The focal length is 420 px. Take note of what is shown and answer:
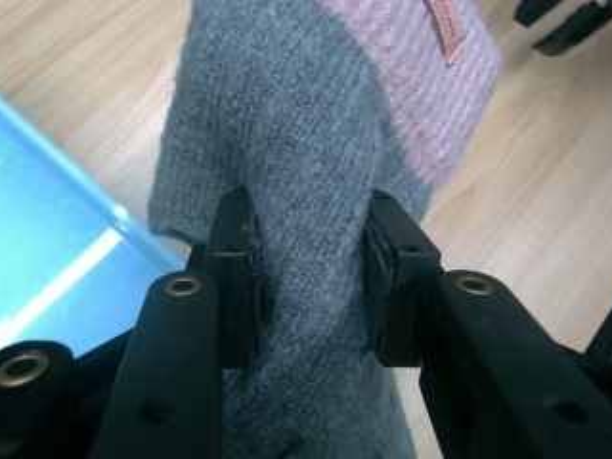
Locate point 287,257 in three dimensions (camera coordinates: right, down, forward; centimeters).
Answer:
(-0.4, 0.6, 9.2)

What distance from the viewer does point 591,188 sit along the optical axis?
1.053 ft

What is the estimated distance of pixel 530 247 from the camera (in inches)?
11.84

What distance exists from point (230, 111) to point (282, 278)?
4.3cm

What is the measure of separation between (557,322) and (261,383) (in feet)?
0.882

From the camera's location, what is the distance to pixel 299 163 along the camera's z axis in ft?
0.304

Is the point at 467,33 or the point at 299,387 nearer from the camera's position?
the point at 299,387

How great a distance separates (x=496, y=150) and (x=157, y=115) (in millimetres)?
249

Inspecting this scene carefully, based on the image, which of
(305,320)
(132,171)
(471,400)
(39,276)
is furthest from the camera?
(132,171)

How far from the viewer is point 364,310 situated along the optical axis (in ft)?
0.310

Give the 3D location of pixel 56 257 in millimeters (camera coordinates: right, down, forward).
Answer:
(-159, 18, 253)

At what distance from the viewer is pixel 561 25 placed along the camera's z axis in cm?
29.0

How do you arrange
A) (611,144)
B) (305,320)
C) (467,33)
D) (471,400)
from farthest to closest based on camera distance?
(611,144)
(467,33)
(305,320)
(471,400)

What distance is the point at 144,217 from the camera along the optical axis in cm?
26.9

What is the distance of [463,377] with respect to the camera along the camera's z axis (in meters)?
0.065

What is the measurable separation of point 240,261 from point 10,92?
0.303m

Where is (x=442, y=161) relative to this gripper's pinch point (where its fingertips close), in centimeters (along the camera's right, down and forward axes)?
(3.8, -2.2, 1.2)

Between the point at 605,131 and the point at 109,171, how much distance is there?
37.2cm

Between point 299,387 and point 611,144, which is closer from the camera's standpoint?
point 299,387

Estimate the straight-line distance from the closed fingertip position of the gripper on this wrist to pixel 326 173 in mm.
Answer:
25

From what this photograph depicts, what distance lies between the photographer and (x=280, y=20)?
9.7 centimetres

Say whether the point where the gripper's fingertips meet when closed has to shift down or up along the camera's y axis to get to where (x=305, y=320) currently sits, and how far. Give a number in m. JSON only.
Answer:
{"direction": "down", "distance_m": 0.017}

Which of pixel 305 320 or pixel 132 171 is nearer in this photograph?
pixel 305 320

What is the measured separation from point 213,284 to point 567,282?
29.8 centimetres

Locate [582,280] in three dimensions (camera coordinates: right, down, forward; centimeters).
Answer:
(19.0, 3.5, 30.0)

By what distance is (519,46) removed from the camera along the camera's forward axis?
348 millimetres

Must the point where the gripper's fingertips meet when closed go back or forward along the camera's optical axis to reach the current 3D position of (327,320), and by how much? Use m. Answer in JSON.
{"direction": "back", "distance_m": 0.022}
